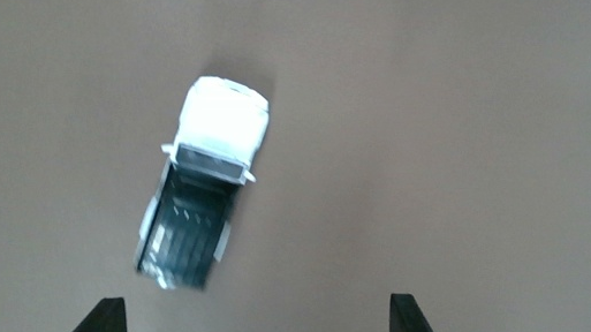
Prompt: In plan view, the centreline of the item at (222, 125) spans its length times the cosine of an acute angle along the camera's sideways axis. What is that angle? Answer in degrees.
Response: 65

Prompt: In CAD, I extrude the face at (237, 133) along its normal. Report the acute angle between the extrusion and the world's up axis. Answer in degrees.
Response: 15

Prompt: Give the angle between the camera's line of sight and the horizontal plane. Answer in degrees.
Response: 73

